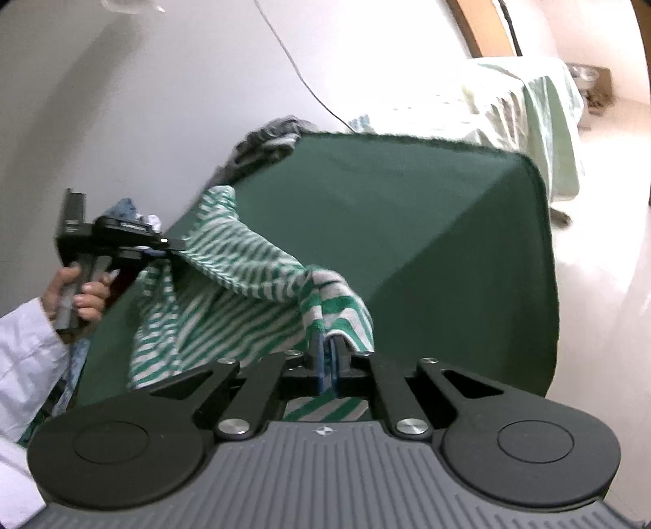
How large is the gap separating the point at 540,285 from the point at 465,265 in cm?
13.5

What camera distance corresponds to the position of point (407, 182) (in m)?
0.314

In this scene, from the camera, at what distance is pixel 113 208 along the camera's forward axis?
2.241ft

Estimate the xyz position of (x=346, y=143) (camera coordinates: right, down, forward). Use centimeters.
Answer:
(3.4, -21.9, 50.8)

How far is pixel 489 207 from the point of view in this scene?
0.240m

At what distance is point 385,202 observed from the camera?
12.19 inches

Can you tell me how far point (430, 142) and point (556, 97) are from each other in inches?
31.02

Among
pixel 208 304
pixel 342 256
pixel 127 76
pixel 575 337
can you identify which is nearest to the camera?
pixel 342 256

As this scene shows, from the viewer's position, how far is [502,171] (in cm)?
24.5

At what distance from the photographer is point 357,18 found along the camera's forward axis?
827 millimetres

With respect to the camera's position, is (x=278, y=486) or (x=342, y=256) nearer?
(x=278, y=486)

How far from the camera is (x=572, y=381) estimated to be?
0.657m

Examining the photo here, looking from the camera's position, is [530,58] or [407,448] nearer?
[407,448]

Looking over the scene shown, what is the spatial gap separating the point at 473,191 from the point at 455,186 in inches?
0.85

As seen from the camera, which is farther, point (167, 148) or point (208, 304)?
point (167, 148)

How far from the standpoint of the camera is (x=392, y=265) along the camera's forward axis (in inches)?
9.52

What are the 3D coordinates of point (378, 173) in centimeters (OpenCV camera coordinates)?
(6.3, -11.7, 36.2)

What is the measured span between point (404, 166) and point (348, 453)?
34.0cm

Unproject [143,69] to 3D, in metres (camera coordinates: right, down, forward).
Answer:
(-0.557, -0.601, 0.650)

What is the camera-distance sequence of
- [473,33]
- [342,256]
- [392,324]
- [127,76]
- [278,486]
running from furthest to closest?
[473,33] > [127,76] > [342,256] > [392,324] > [278,486]

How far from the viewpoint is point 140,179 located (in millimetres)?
794

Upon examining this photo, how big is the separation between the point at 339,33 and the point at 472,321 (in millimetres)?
1048
